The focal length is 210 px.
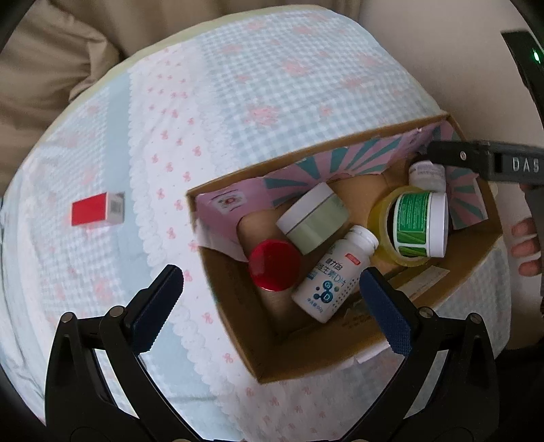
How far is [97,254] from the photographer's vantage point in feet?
0.735

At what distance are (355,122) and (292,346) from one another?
28.4 cm

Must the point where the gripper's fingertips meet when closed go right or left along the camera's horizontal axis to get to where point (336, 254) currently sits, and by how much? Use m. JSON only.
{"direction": "right", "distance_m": 0.063}

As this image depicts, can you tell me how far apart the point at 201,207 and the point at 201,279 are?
4.17 inches

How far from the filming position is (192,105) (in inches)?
10.72

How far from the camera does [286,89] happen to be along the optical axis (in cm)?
27.0

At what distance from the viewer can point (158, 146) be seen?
0.259m

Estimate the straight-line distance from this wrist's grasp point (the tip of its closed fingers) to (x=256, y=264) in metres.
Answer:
0.076

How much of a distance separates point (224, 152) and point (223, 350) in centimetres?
23.8

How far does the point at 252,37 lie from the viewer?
0.308m

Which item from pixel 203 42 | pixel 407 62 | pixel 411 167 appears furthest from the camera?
pixel 407 62

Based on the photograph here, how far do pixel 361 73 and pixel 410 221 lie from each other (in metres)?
0.263

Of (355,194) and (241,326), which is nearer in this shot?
(241,326)

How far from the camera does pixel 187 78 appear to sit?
28.9 cm

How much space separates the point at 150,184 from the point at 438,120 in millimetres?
355

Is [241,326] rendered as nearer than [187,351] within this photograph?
Yes

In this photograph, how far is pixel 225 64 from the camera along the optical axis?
291 mm

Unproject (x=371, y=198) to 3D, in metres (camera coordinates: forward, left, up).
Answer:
(0.227, -0.117, 0.014)

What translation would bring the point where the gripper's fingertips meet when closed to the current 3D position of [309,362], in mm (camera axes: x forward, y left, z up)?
(9, -32, -93)

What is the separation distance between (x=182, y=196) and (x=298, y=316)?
7.66 inches

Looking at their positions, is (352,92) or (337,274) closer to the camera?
(337,274)

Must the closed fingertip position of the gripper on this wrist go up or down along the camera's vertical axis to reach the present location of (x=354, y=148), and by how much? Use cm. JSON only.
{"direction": "up", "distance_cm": 8.3}

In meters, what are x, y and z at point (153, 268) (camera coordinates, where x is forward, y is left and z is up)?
(0.219, 0.145, -0.072)

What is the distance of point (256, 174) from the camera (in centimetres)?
14.5

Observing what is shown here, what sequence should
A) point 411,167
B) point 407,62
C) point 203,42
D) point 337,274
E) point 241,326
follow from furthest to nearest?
1. point 407,62
2. point 203,42
3. point 411,167
4. point 337,274
5. point 241,326

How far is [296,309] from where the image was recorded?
0.211 m

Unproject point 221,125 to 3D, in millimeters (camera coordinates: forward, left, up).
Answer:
(260, 68, 113)
